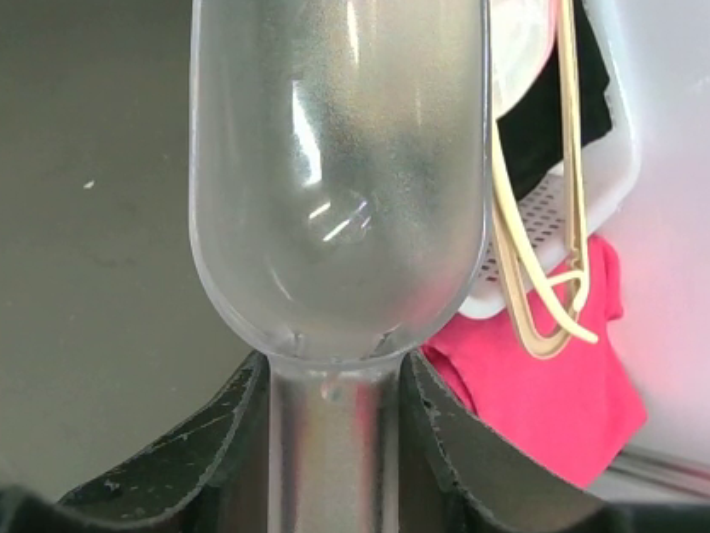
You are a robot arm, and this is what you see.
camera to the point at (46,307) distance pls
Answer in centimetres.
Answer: 38.0
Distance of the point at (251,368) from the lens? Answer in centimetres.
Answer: 12.6
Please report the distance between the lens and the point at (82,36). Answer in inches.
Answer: 15.2
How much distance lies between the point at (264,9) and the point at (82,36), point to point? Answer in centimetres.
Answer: 31.0
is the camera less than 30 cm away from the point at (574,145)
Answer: No
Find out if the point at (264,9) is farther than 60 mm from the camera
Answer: Yes
